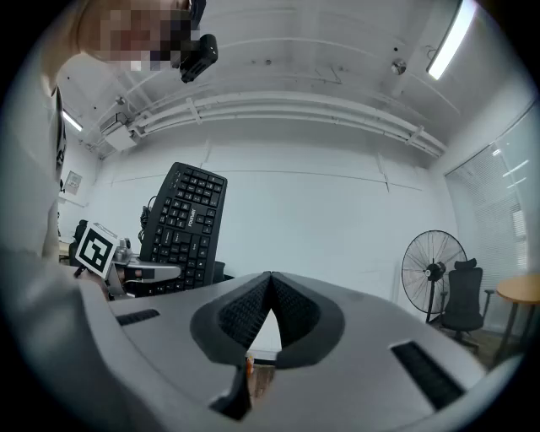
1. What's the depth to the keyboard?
The keyboard sits 23.4 cm from the camera.
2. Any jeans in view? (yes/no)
No
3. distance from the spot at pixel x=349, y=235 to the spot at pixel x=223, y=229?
The estimated distance from the spot at pixel x=223, y=229 to the spot at pixel x=349, y=235 is 67.4 cm.
